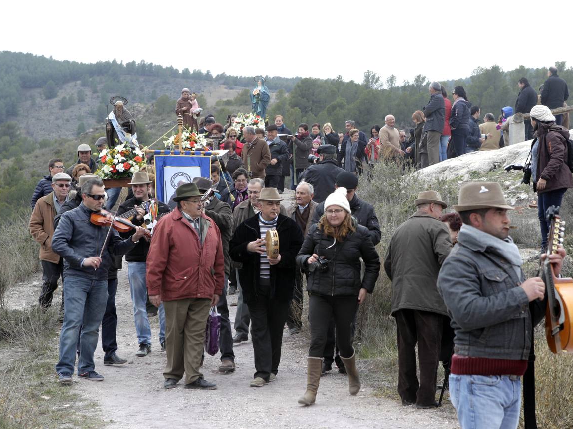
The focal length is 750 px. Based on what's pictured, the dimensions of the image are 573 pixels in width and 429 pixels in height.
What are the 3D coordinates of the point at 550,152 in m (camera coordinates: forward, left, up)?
(9.81, -3.49, 0.82)

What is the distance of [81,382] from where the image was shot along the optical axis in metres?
8.26

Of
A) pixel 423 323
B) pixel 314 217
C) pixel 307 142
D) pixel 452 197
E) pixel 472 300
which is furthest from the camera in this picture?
pixel 307 142

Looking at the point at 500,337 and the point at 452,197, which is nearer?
the point at 500,337

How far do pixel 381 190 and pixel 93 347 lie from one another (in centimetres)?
835

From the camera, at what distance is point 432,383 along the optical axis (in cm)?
698

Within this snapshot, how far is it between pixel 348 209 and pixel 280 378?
7.77 ft

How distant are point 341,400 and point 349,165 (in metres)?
12.8

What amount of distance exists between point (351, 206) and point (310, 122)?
3507 centimetres

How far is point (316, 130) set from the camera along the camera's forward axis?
21824 mm

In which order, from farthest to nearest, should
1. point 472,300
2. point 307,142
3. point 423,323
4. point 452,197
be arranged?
point 307,142 → point 452,197 → point 423,323 → point 472,300

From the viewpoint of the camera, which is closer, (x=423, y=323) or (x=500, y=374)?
(x=500, y=374)

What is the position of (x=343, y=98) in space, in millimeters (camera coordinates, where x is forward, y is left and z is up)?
(44148, -3346, 6835)

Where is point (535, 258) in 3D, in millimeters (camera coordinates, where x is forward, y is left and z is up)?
(10762, -3601, -641)

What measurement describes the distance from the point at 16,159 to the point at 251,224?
53.5 meters

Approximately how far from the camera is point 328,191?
11177 millimetres

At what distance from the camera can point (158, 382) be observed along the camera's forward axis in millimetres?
8366

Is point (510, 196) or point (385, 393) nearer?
point (385, 393)

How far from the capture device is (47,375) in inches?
336

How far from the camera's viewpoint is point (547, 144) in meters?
9.91

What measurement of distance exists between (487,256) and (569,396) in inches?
98.1

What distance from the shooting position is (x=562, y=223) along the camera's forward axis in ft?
13.8

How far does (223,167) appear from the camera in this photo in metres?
14.7
